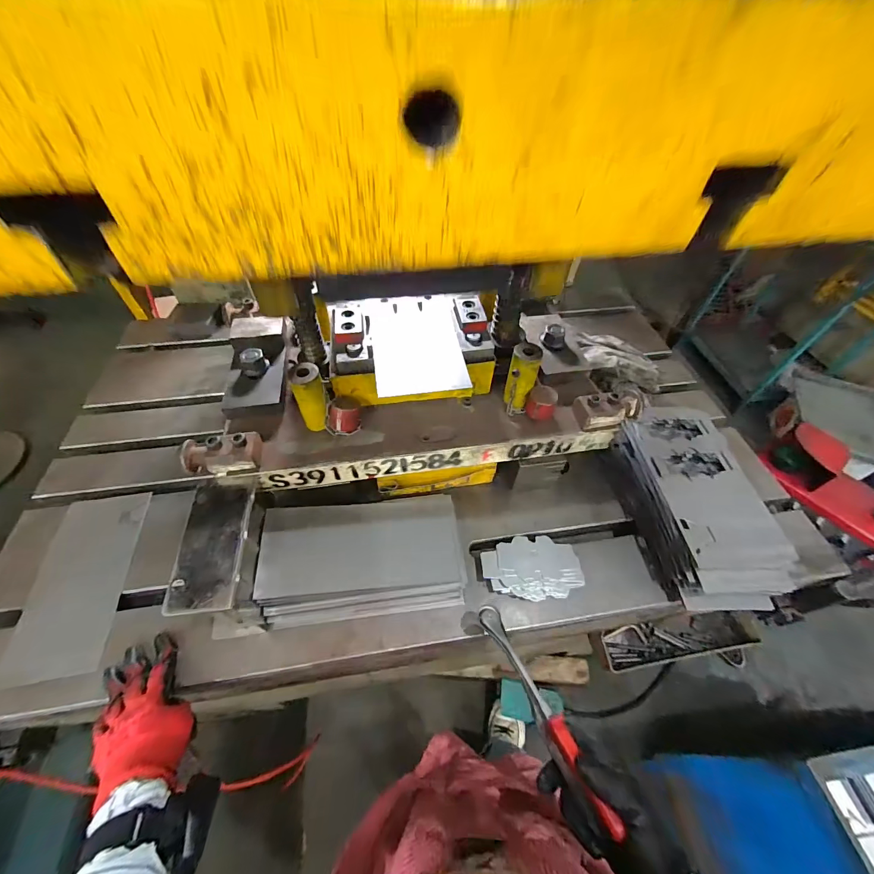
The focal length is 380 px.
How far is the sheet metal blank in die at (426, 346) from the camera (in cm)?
53.9
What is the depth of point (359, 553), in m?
0.49
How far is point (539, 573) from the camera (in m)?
0.52
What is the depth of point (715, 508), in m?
0.53
